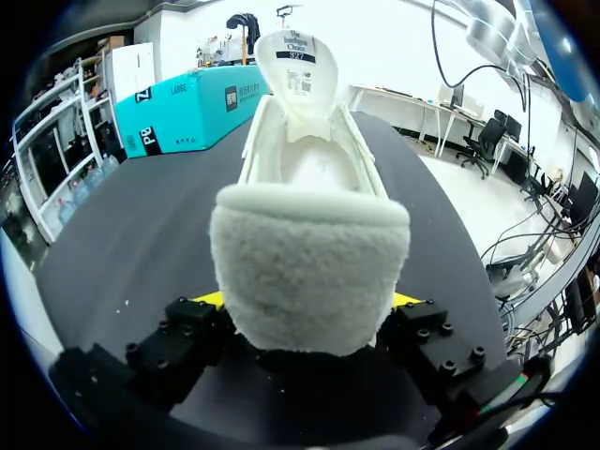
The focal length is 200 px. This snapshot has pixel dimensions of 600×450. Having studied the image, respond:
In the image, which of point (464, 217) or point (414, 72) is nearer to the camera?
point (464, 217)

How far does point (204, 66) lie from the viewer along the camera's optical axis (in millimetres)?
2234

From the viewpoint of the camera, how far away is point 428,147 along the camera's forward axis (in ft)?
8.051

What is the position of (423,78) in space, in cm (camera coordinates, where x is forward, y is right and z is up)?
(203.2, 183.0, 219.3)

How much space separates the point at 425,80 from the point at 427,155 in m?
1.294

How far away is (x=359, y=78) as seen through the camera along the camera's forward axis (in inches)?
90.75

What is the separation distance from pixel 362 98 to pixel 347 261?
330.4 centimetres

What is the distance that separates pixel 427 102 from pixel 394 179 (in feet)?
8.688

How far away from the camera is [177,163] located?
0.959 feet

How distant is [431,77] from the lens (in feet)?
6.467

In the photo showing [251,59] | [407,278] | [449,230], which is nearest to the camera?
[407,278]

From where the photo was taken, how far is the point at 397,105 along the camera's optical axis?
2.525m

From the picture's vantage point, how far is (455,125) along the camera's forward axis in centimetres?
225.9

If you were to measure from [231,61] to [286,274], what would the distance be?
3121 millimetres

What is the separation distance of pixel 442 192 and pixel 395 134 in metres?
0.254

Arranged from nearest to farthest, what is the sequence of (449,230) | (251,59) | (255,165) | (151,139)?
(255,165), (449,230), (151,139), (251,59)

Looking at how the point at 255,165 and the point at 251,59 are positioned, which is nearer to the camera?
the point at 255,165

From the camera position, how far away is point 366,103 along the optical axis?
2630 mm

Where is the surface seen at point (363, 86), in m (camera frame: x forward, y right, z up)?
(1.998, 0.740, 1.686)

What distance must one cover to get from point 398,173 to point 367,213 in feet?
0.883

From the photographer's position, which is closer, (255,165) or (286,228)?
(286,228)

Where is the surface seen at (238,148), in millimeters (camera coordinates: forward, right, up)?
(324, -118, 129)

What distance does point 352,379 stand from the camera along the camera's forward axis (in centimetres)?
8.9
